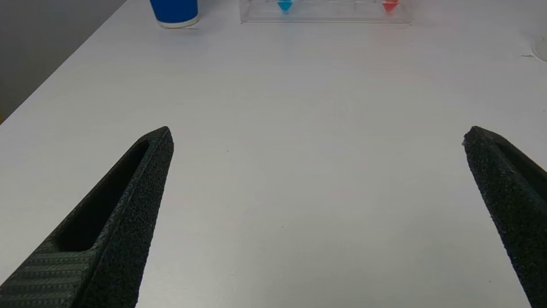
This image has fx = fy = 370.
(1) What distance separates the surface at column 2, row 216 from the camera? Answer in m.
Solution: Looks like 0.281 metres.
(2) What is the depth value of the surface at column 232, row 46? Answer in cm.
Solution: 47.2 centimetres from the camera.
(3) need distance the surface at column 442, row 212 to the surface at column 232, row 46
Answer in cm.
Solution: The distance is about 32.5 centimetres.
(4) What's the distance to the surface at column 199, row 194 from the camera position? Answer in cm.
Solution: 28.7 centimetres from the camera.
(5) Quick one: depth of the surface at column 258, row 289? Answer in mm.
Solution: Maybe 228 millimetres.
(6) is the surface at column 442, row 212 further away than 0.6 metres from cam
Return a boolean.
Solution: false
